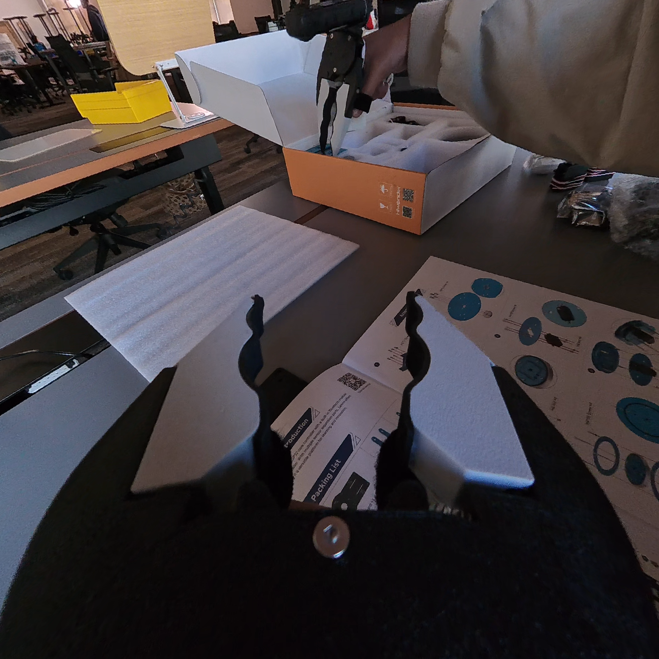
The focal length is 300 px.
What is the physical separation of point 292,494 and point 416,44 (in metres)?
0.557

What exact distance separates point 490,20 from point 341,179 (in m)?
0.245

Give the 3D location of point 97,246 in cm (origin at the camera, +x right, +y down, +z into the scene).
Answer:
(-131.8, -47.7, 177.7)

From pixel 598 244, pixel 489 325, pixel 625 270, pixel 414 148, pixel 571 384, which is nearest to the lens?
pixel 571 384

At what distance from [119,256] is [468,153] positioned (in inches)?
85.04

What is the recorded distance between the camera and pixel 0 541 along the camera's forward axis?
0.763ft

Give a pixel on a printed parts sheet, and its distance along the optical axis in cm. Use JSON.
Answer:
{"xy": [564, 355], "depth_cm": 27.9}

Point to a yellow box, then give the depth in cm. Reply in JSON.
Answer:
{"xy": [125, 107], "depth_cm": 113.9}

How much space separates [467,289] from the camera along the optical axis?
0.356m

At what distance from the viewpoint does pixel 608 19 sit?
0.906 feet

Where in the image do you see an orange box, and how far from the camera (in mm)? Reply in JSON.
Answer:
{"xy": [352, 190], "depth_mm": 478}

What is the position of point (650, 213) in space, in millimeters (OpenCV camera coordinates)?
(375, -135, 340)

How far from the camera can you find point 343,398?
10.12 inches

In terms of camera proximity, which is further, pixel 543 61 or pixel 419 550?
pixel 543 61

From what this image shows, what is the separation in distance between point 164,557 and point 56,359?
420 millimetres

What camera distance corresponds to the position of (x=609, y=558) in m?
0.050

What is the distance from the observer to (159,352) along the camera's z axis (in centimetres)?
34.0

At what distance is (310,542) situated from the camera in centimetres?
5.0

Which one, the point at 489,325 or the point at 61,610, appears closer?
the point at 61,610

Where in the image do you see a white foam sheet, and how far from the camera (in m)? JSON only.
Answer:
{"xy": [207, 272], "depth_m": 0.437}

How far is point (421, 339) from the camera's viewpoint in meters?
0.102
